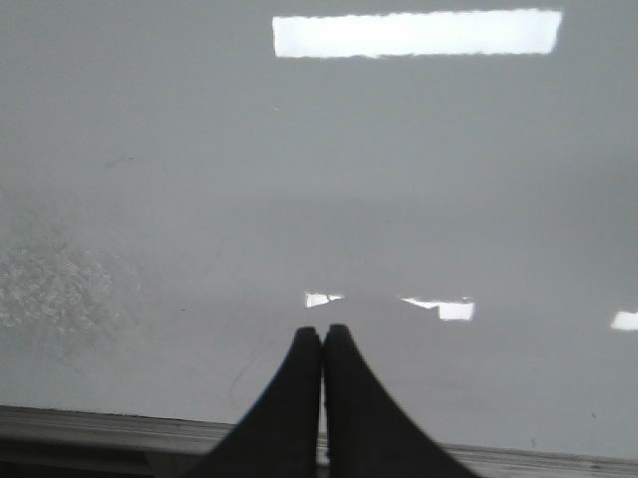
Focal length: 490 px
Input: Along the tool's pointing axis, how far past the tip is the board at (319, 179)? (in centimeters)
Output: Approx. 19.9 centimetres
